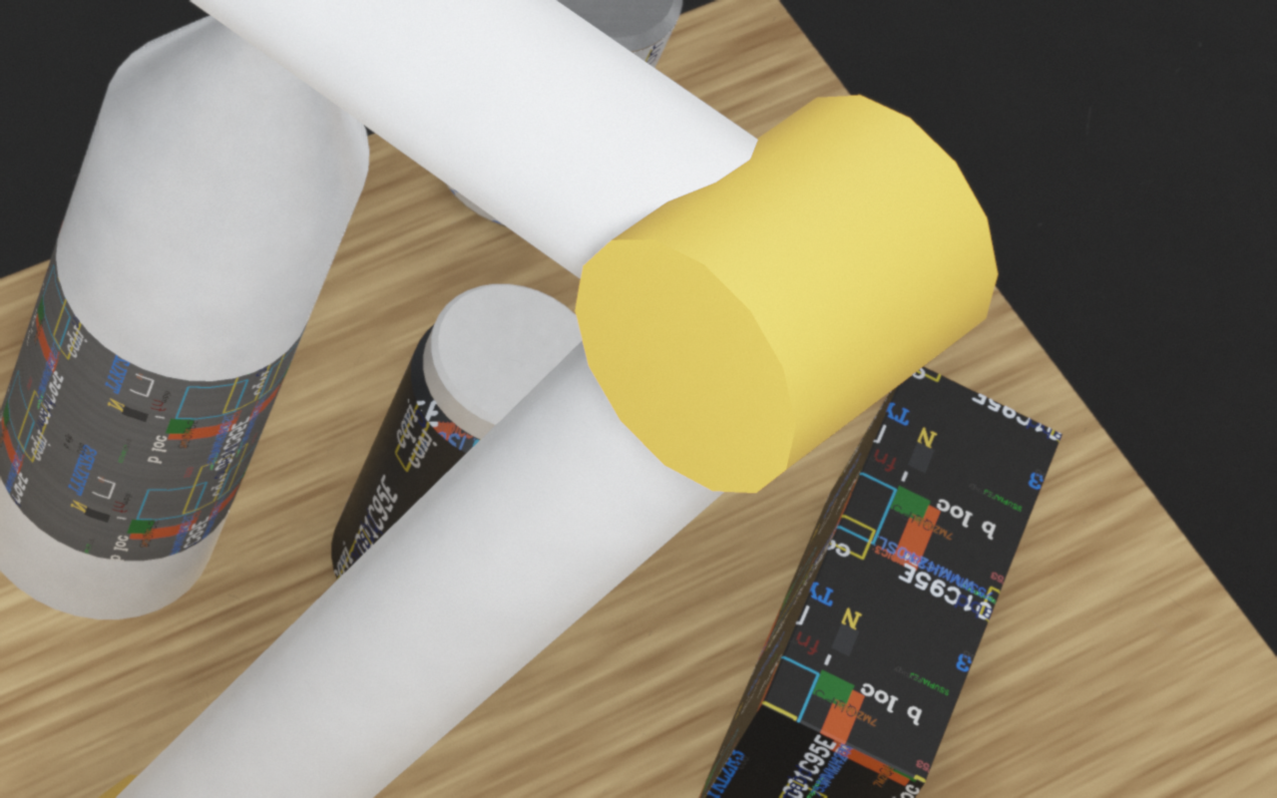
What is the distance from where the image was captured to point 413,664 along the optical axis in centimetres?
127.5

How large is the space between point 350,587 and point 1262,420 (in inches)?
76.81

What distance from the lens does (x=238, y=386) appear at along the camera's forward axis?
1661 mm

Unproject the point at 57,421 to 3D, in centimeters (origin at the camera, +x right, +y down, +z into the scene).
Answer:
(-19.7, 0.8, 169.1)

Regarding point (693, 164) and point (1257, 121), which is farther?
point (1257, 121)

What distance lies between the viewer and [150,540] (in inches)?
68.15

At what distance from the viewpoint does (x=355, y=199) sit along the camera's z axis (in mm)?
1610

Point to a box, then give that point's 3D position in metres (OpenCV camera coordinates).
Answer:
[888,600], at (0.088, 0.071, 1.756)

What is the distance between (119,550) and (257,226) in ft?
0.631

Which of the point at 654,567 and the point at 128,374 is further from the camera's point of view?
the point at 654,567

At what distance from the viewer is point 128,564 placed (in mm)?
1742

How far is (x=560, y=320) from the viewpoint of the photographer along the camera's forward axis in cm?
172.1

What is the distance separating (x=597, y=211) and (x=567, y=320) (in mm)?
598

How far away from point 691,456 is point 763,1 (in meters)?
0.913

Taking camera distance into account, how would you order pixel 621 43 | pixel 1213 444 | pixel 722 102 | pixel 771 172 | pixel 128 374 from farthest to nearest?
pixel 1213 444 > pixel 722 102 > pixel 621 43 > pixel 128 374 > pixel 771 172

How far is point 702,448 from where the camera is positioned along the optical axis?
112.2 centimetres

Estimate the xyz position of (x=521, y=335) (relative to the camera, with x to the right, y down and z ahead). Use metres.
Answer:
(-0.040, -0.022, 1.712)

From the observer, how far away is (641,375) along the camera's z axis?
1.124 metres
